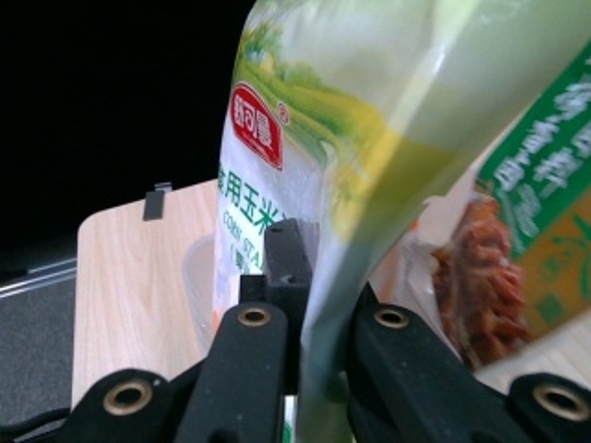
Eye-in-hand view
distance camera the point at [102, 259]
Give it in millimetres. Roughly 393 millimetres from the viewpoint.
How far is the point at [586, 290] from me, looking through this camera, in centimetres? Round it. Depth: 19 centimetres.
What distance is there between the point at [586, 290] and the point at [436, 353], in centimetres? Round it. Around 17 centimetres.
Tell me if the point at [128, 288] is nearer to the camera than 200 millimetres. No.
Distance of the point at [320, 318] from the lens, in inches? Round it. Maybe 3 inches.
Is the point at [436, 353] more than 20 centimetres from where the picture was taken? No.
